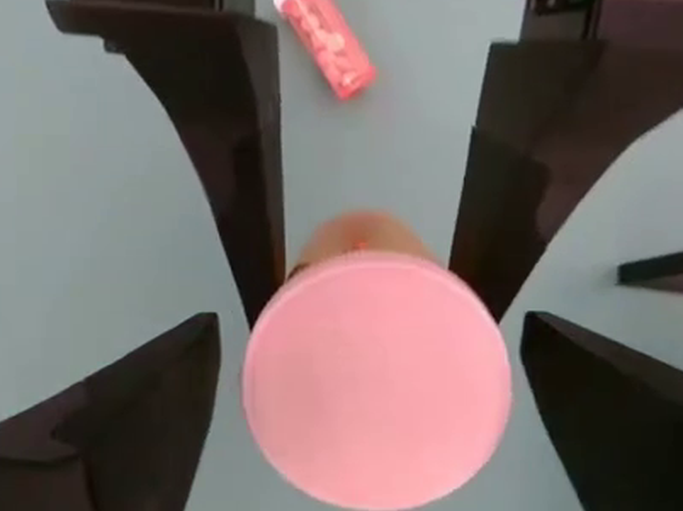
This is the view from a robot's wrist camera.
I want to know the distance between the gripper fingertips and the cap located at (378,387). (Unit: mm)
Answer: Close to 22 millimeters.
